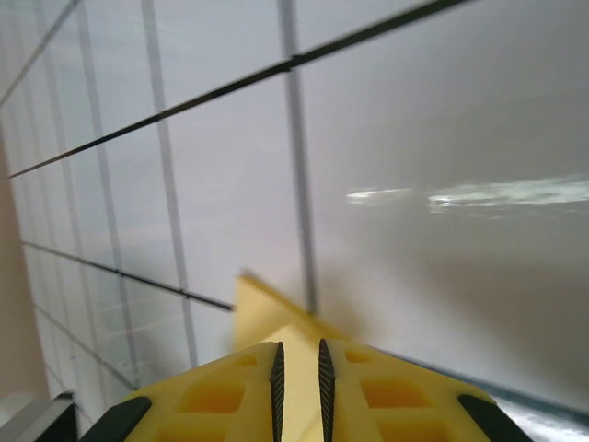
(1) What's the depth of the point at x=155, y=389 in this frame in centimeters? Round it.
Solution: 7
(2) From the point at x=341, y=147, how far is the point at x=255, y=312 in centimeters? Round it.
Solution: 8
(3) Estimate the distance that separates the point at x=462, y=147 and the point at x=155, y=389. (Unit: centimeters) Round it.
Solution: 9
(4) Is the point at x=109, y=405 less than 20 centimetres out from the lens? (Y/N)
Solution: N
